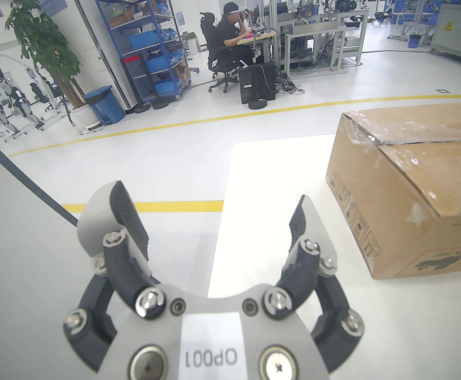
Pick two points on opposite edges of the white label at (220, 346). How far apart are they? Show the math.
Physical size ≈ 2.0 cm
Opposite edges: (180, 346), (244, 346)
Size in the image = 244 - 180 = 64 px
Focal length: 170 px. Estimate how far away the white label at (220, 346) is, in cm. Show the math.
Distance = focal length * physical size / size in the image = 170 * 2.0 / 64 = 5.3 cm
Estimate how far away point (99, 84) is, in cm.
290.9
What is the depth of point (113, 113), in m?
2.937
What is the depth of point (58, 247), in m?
0.301
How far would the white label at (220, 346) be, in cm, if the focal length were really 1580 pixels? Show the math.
Distance = focal length * physical size / size in the image = 1580 * 2.0 / 64 = 49.4 cm
